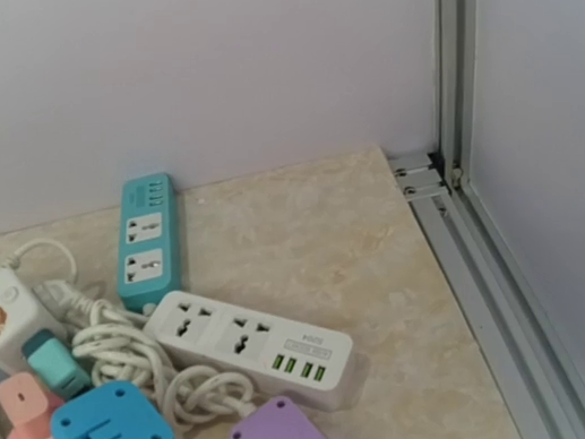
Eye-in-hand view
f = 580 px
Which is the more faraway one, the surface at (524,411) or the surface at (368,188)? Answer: surface at (368,188)
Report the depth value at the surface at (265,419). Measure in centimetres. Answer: 36.8
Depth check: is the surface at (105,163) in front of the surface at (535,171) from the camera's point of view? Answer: no
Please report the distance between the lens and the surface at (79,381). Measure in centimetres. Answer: 39.0
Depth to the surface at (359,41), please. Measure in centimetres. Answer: 52.8
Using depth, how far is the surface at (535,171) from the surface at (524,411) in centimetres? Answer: 19.1
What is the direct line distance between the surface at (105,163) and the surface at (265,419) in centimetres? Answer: 32.6
